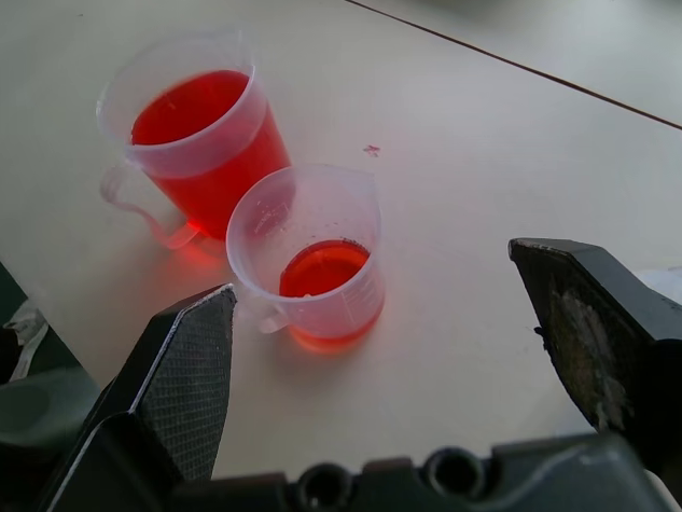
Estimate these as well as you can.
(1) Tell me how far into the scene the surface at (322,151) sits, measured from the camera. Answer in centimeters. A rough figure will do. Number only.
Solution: 32
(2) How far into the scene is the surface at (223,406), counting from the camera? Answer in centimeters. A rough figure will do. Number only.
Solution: 9
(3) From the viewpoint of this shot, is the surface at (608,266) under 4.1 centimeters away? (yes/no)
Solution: no
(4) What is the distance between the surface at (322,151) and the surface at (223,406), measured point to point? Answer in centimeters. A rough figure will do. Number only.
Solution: 26
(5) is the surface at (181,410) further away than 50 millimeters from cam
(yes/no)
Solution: yes
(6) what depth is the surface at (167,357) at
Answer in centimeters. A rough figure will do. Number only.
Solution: 7
